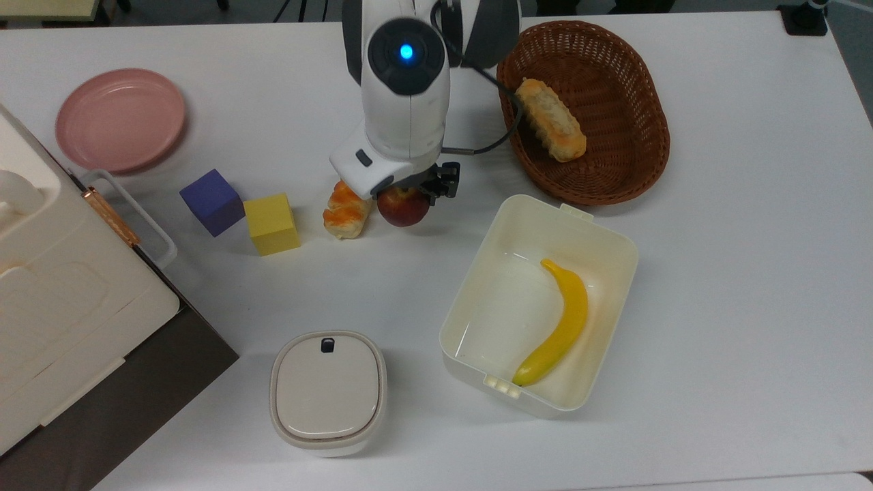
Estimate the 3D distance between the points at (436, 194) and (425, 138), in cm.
20.5
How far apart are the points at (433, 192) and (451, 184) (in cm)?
4.1
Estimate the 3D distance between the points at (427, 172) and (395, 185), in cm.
4.4
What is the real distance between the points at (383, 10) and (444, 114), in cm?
11.0
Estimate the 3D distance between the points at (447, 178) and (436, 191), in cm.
3.7
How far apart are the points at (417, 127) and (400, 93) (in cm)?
5.0
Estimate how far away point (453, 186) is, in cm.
78.4
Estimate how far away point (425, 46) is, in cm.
53.2
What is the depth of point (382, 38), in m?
0.53
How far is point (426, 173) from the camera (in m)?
0.72
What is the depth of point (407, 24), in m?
0.53
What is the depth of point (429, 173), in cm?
73.1
